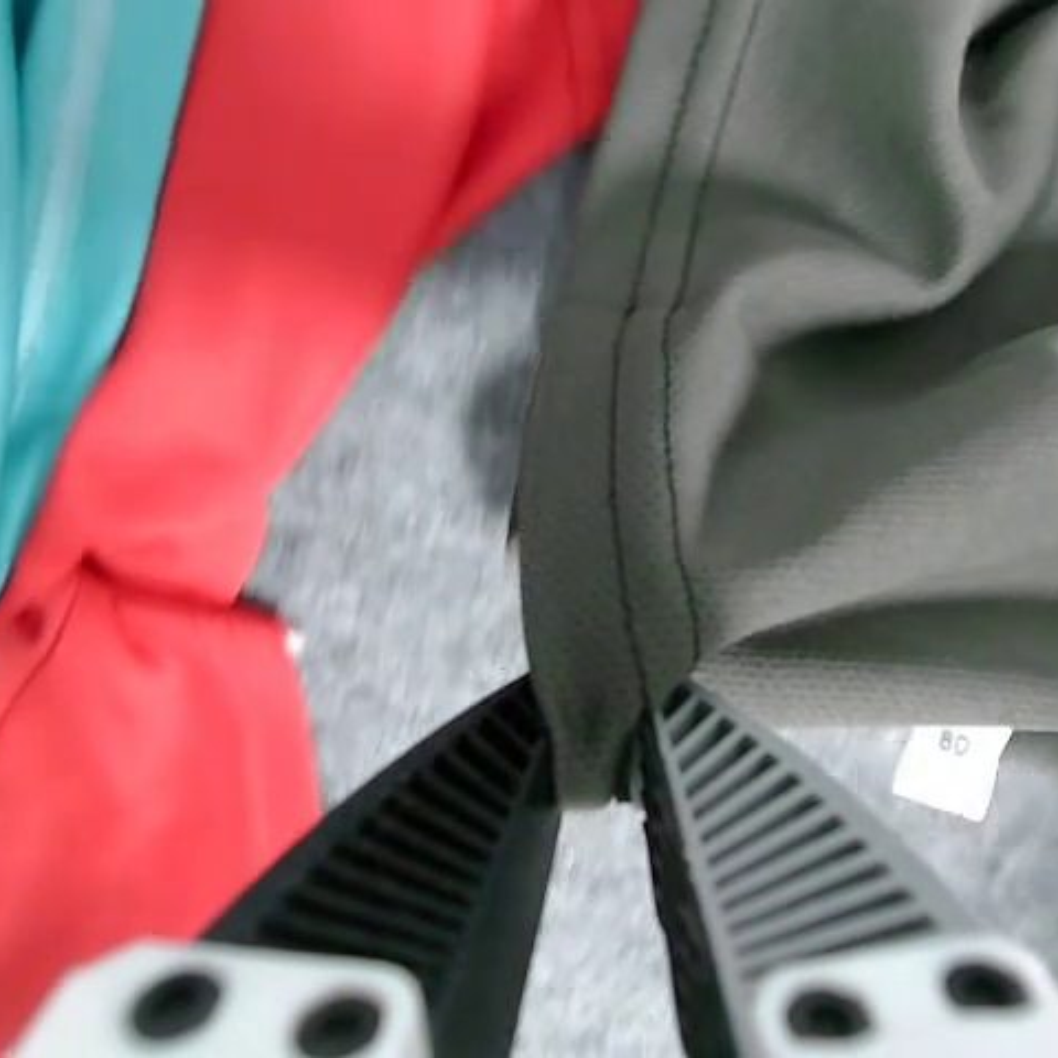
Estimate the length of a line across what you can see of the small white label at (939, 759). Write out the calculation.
Real span ≈ 2.1 cm
Opposite edges: (901, 747), (994, 776)
Span in the image = √((994 - 901)² + (776 - 747)²) = 97 px
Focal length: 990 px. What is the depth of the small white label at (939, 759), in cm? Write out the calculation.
Depth = focal length × real span / span in the image = 990 × 2.1 / 97 = 21.4 cm
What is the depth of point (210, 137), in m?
0.163
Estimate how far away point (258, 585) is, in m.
0.197
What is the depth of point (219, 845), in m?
0.207
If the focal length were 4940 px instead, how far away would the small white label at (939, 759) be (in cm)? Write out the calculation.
Depth = focal length × real span / span in the image = 4940 × 2.1 / 97 = 106.9 cm
